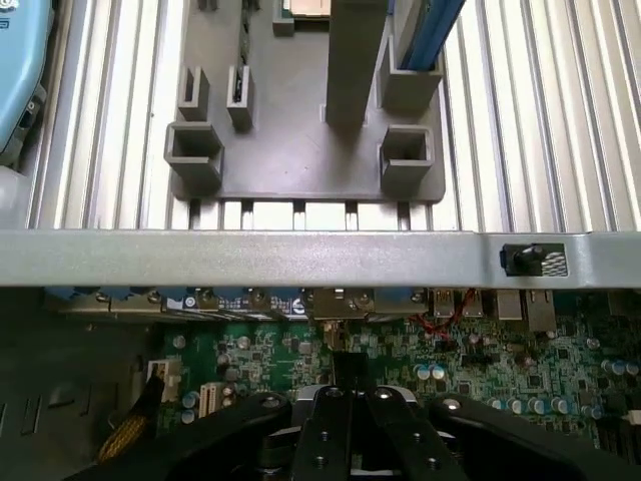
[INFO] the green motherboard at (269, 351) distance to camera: 0.255 metres.
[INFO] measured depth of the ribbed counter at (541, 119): 0.321 metres.
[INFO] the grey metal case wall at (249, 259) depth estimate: 0.114 metres.
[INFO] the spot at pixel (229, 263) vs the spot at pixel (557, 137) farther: The spot at pixel (557, 137).
